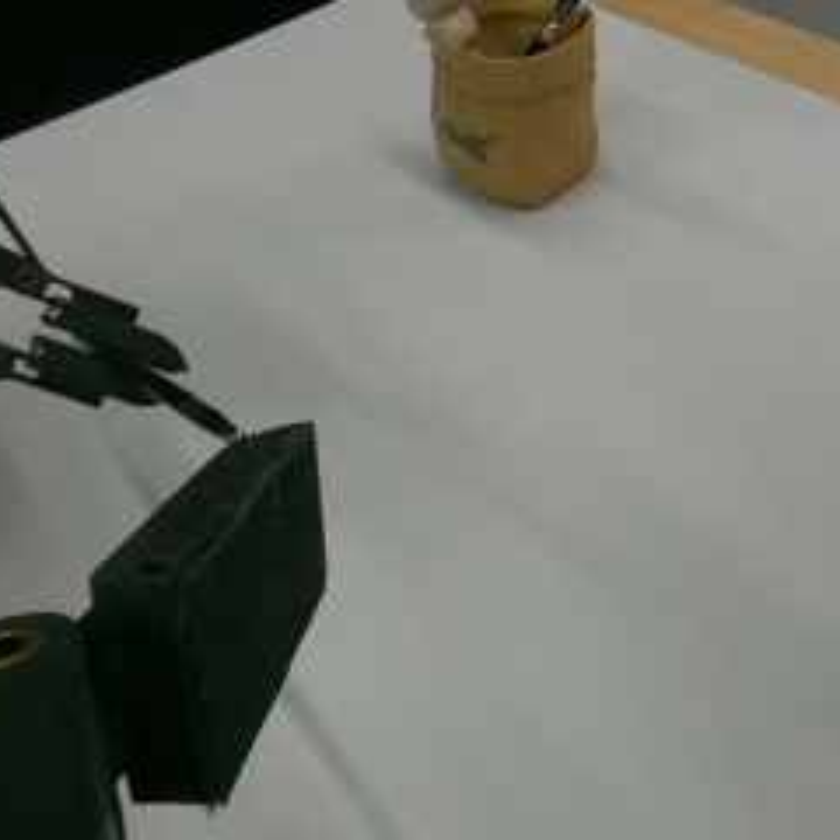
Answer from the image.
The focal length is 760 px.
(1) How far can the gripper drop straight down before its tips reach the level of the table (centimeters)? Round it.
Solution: 14 cm.
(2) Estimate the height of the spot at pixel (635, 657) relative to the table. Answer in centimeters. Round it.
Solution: 0 cm.
